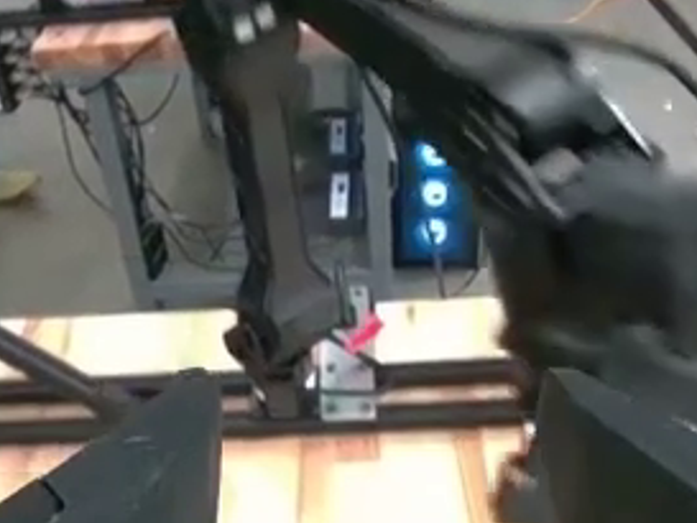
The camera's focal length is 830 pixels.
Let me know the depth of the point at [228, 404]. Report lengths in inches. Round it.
31 inches

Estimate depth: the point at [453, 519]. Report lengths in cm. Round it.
69 centimeters

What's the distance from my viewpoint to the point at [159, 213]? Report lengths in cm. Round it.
202 centimeters

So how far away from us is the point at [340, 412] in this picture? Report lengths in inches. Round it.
30 inches

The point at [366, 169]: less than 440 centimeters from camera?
yes

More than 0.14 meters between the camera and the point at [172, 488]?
no

